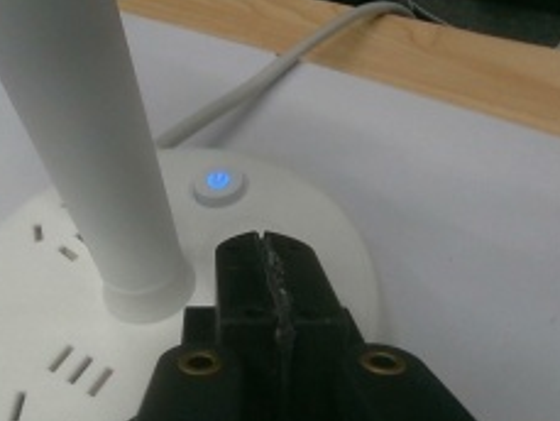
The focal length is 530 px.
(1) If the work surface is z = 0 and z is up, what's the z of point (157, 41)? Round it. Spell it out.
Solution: zero centimetres
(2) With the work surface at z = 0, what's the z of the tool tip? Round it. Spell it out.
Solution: five centimetres
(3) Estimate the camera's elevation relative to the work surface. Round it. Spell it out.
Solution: fourteen centimetres
